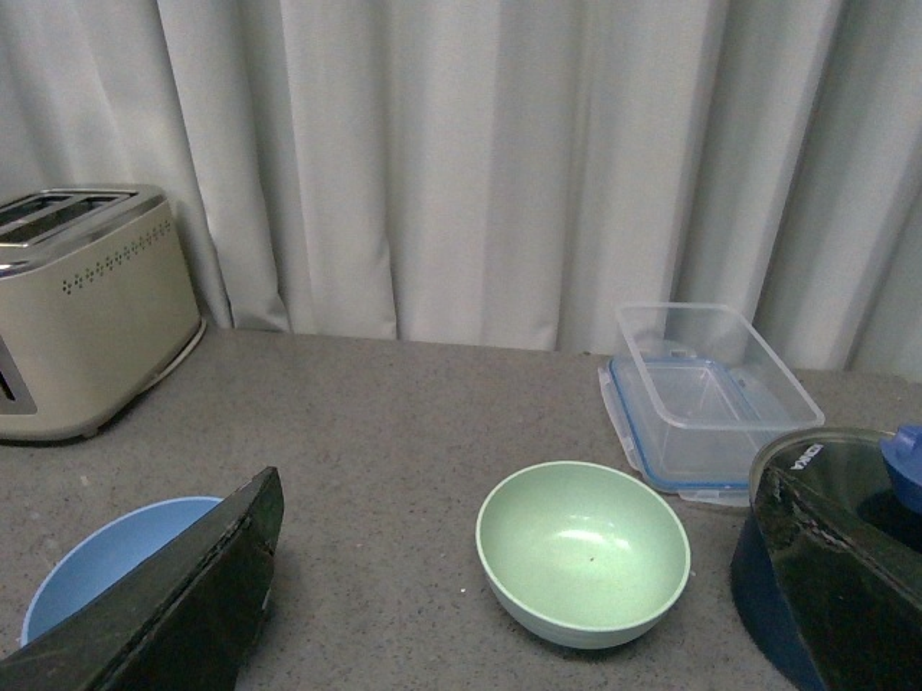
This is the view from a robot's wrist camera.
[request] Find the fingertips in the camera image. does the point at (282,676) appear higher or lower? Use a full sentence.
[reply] In the camera image, the point at (282,676) appears lower than the fingertips.
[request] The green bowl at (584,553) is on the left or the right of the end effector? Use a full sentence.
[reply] Relative to my fingers, the green bowl at (584,553) is on my right.
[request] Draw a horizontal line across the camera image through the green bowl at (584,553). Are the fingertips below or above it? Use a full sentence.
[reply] In the camera image, the fingertips are above the green bowl at (584,553).
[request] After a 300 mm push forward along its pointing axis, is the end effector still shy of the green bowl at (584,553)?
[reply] nope
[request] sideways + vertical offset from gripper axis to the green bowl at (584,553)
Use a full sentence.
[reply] The sideways and vertical offset from the gripper's axis to the green bowl at (584,553) is 80 mm to the right and 263 mm down.
